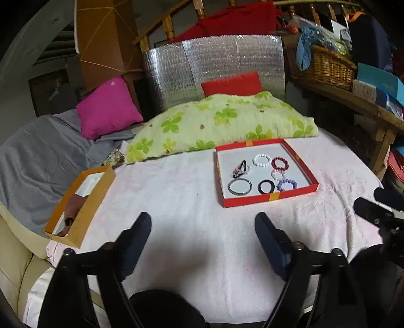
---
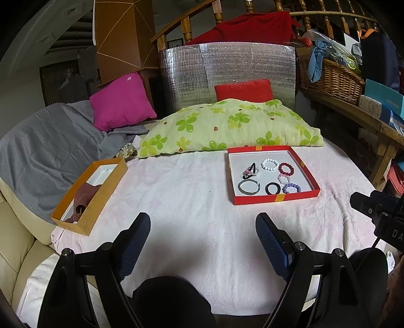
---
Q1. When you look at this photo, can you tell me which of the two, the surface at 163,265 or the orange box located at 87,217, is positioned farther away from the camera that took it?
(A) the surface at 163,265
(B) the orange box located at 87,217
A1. B

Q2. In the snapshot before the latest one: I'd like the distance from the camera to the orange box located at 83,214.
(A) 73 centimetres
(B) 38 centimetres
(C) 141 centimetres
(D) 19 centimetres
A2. B

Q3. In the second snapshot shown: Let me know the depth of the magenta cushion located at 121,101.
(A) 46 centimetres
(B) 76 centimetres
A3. B

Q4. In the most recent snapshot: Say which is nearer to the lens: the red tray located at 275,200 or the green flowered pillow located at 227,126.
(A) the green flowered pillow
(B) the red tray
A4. B

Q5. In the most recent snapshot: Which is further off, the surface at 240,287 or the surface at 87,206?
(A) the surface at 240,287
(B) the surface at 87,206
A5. B

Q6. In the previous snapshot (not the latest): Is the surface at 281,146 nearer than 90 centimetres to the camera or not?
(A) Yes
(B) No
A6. A

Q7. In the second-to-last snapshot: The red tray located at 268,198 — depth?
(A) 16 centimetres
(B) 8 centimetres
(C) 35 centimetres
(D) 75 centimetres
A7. C

